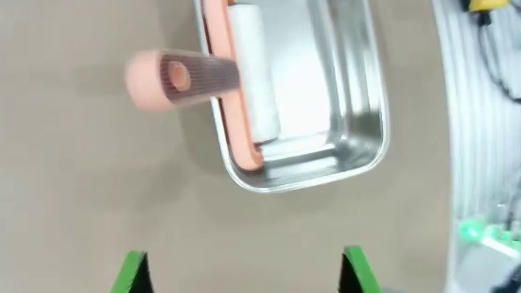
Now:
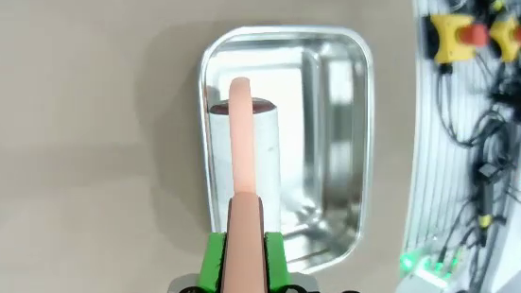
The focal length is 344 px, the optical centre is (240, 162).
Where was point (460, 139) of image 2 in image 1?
[513, 96]
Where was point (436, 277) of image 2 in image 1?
[503, 245]
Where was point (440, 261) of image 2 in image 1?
[507, 229]
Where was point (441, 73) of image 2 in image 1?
[480, 25]
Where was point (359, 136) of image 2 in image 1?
[364, 36]
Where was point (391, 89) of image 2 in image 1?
[407, 12]
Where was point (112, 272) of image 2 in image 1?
[140, 192]
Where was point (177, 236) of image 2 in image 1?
[200, 154]
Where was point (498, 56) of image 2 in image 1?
out of view
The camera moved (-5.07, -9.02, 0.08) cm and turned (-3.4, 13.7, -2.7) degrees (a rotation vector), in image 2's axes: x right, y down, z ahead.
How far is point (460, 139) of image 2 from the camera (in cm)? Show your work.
Same point in image 1: (513, 96)
Lens distortion: too large to triangulate
Depth by eye ≈ 59.6 cm
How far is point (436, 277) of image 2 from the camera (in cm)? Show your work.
Same point in image 1: (503, 245)
Lens distortion: too large to triangulate
Depth by eye ≈ 57.9 cm
